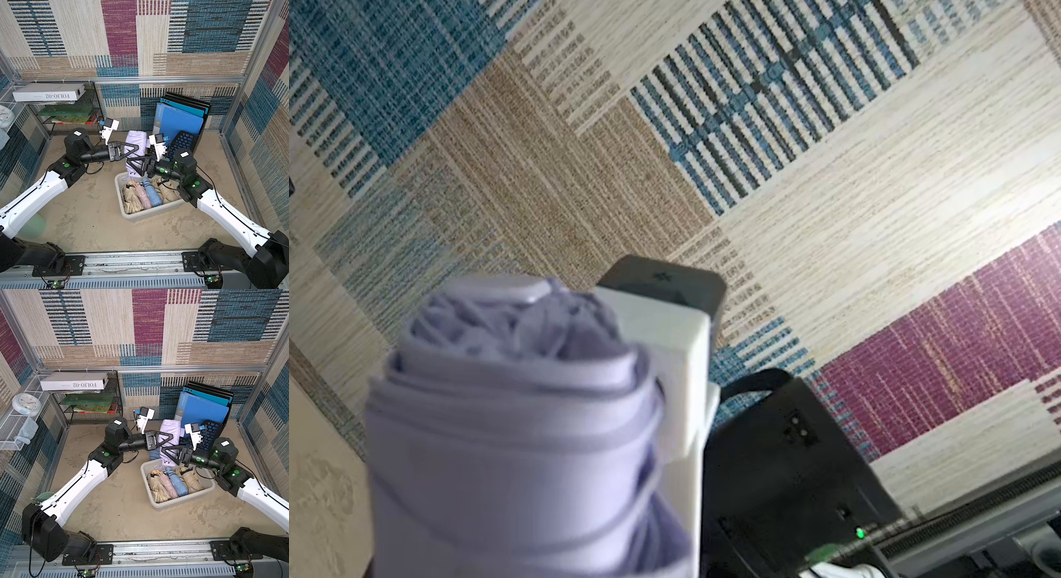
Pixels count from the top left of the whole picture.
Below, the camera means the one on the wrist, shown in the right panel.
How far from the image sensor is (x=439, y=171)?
1.962 ft

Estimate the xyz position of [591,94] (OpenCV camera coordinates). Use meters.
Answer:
(-0.091, -0.191, 0.602)

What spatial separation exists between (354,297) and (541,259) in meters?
0.243

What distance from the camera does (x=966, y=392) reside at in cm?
72.0

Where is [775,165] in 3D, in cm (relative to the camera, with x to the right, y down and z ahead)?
(9.0, -11.5, 64.0)

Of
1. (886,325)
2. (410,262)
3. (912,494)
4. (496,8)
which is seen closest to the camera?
(496,8)

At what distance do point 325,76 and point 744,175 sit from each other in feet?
1.541

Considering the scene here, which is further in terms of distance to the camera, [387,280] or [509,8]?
[387,280]

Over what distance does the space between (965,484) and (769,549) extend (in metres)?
0.601

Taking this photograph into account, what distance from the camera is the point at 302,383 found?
1.926 ft

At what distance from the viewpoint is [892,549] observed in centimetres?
76.1

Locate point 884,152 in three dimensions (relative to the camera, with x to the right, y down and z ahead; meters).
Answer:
(0.186, -0.121, 0.649)

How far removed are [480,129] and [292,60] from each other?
232 millimetres

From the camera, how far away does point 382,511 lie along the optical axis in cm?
5.3

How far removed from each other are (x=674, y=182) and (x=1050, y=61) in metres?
0.325

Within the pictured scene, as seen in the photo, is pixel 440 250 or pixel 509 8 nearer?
pixel 509 8

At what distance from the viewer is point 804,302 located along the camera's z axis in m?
0.679

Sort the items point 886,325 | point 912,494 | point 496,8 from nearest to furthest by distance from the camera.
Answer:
point 496,8 → point 886,325 → point 912,494

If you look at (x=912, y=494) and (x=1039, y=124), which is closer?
(x=1039, y=124)

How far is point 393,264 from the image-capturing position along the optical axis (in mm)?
614

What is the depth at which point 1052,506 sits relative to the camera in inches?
29.63

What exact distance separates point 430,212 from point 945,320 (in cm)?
55.9

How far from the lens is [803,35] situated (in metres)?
0.614
